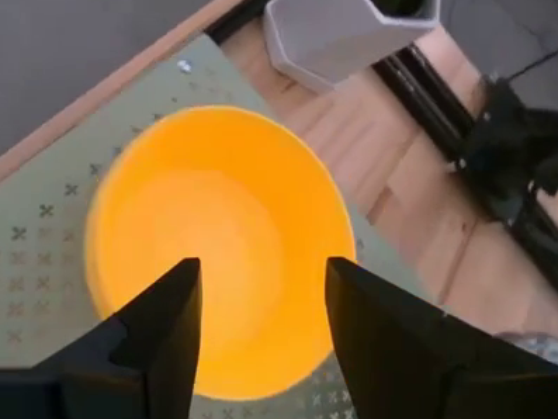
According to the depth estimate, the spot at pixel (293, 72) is fifty centimetres from the camera.
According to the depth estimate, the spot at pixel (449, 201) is sixty-two centimetres from the camera.
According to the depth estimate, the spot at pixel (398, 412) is eight centimetres from the camera.
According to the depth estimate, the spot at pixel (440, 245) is fifty-nine centimetres from the camera.
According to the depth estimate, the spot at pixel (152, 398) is six centimetres from the camera.
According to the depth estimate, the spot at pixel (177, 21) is one hundred forty-six centimetres from the camera.
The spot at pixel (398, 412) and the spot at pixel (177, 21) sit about one hundred fifty-seven centimetres from each other.
